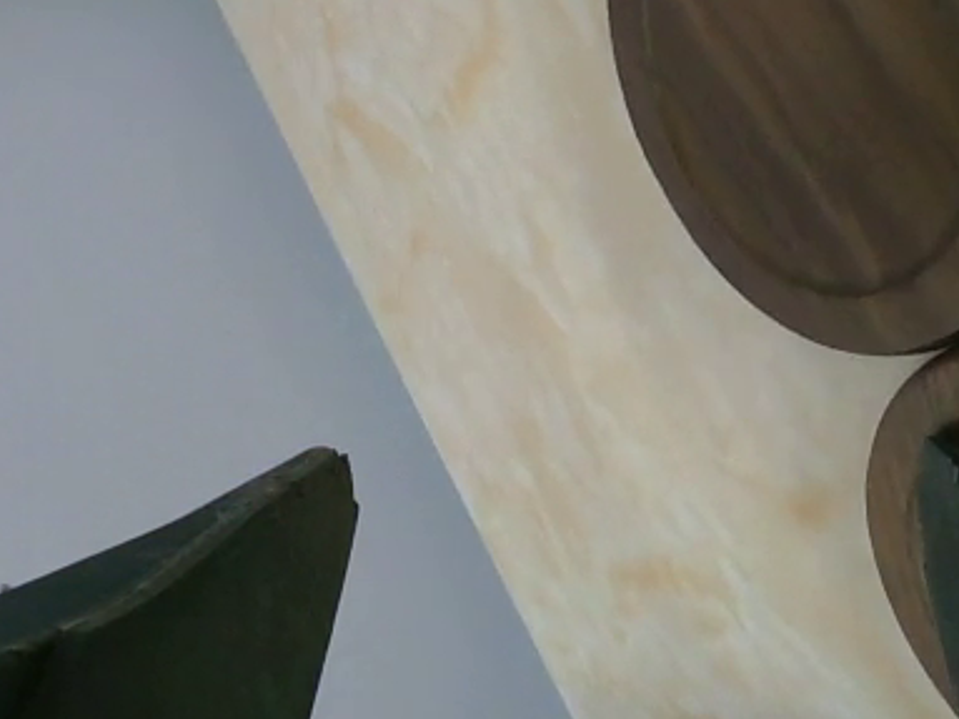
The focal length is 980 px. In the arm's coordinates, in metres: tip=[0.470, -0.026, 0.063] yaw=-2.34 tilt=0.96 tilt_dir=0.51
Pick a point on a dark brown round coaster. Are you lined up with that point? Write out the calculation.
Dark brown round coaster: pixel (855, 11)
Where the gripper would land if lowered vertically: (839, 361)
Error right in the picture: about 0.003 m
Error up in the picture: about 0.063 m
Picture right, in the arm's axes = (cos(yaw), sin(yaw)) = (cos(-2.34), sin(-2.34)) = (-0.696, -0.718)
Picture up, in the arm's axes = (-sin(yaw), cos(yaw)) = (0.718, -0.696)
Move = error right * picture right + error up * picture up = 0.003 * (-0.696, -0.718) + 0.063 * (0.718, -0.696) = (0.043, -0.046) m
Target = tip + move = (0.470, -0.026) + (0.043, -0.046) = (0.513, -0.072) m
Length of the move = sqrt(0.043^2 + (-0.046)^2) = 0.063 m
Lined up (within 0.02 m)? 0.063 >= 0.02, so no
